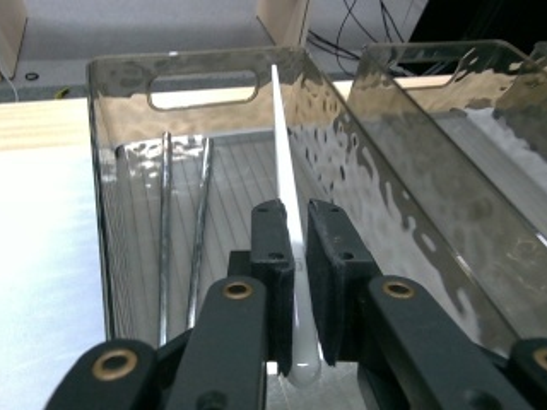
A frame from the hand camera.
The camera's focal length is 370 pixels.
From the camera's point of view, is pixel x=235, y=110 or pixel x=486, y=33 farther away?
Pixel x=486, y=33.

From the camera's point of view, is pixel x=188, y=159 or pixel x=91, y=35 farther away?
Pixel x=91, y=35.

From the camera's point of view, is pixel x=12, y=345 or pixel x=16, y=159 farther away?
Pixel x=16, y=159.

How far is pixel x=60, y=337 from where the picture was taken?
~20 cm.

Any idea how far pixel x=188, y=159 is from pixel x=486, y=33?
~130 cm.

